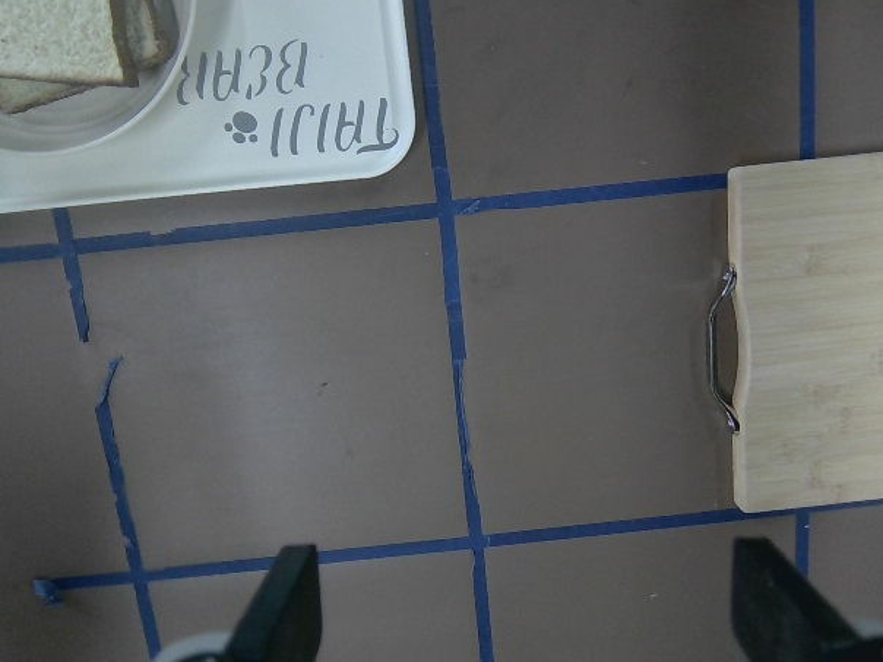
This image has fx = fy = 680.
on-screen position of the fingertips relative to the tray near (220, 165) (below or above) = Below
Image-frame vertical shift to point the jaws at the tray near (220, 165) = Up
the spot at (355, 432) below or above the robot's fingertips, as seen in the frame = Above
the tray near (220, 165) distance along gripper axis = 11 inches
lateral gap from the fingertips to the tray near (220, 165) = 7 inches to the left
